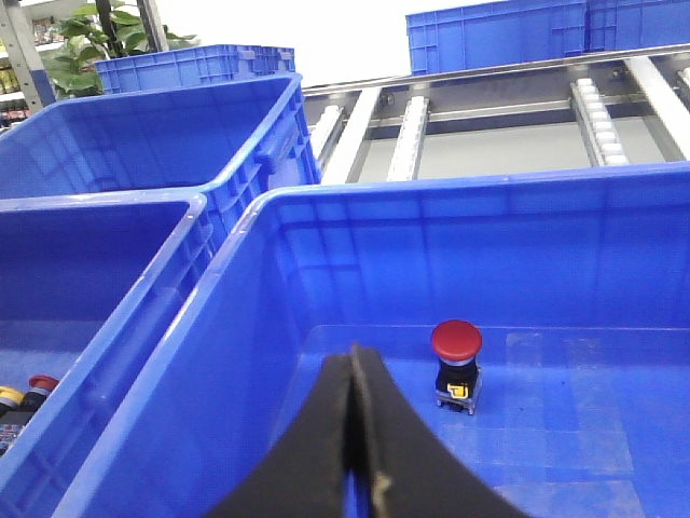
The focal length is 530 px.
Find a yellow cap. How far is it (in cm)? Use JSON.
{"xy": [15, 394], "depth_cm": 52.3}
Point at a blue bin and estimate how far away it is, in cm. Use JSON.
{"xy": [566, 264], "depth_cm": 44.9}
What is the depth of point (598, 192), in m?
0.41
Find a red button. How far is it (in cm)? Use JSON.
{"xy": [456, 339], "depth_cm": 41.1}
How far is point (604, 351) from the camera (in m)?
0.47
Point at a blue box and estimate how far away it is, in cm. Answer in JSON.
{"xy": [499, 32], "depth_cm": 137.9}
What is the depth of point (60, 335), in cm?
62.1
